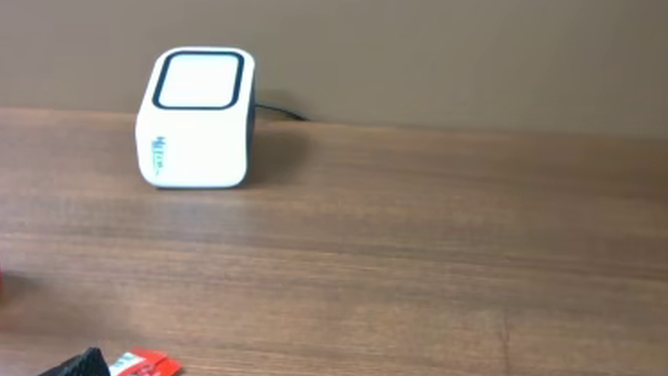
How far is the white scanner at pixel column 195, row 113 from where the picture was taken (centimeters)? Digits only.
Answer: 47.6
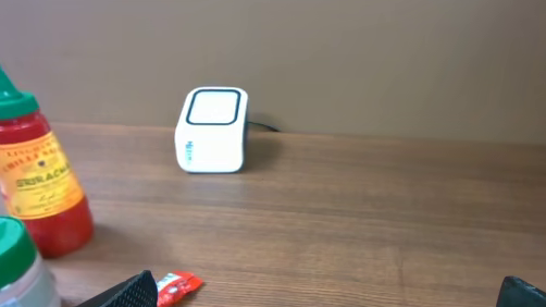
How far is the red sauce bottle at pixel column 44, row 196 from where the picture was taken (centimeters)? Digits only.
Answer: 31.2
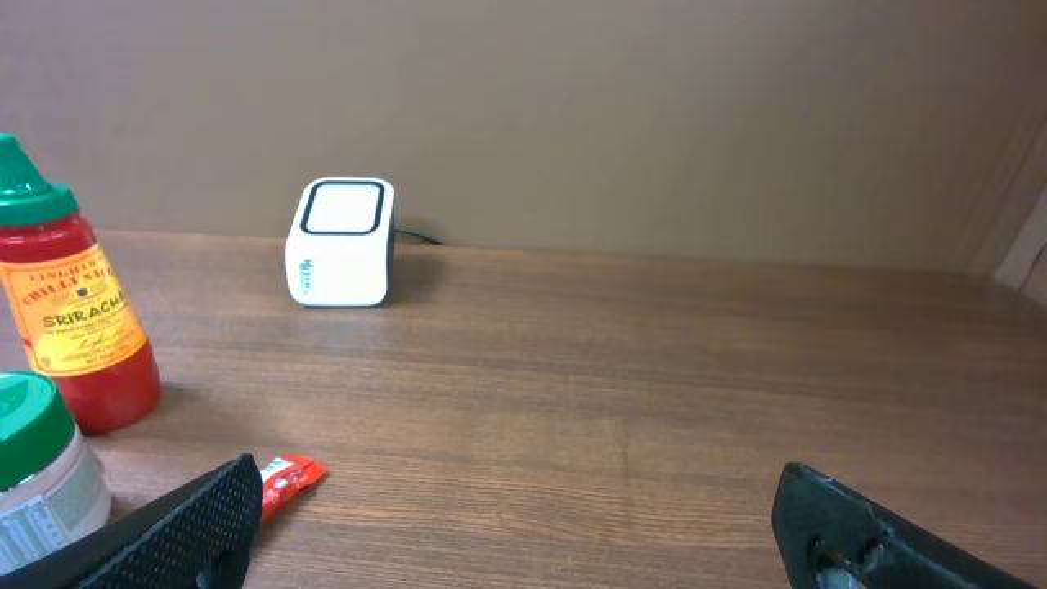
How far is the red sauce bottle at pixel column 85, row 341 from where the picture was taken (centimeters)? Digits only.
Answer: 31.0
